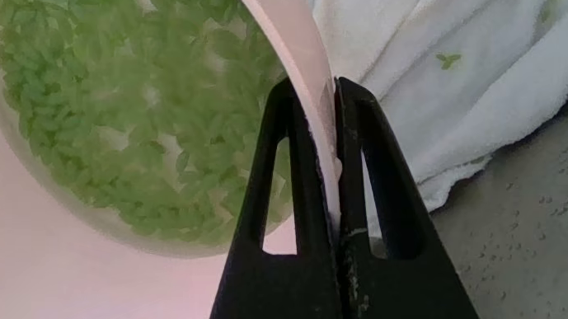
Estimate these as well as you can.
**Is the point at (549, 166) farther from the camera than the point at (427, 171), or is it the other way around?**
The point at (427, 171).

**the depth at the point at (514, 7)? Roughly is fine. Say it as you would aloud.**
Thirty-seven centimetres.

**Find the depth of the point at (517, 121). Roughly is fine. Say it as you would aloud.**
Thirty-five centimetres.

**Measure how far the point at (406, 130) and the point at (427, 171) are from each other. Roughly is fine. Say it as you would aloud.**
Four centimetres.

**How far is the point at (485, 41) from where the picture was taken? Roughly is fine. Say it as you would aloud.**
Thirty-eight centimetres.

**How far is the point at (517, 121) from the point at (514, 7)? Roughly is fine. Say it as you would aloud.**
Eight centimetres.

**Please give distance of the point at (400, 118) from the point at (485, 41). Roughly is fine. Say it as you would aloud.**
Eight centimetres.

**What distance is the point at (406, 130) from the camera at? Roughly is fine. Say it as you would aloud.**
Forty centimetres.

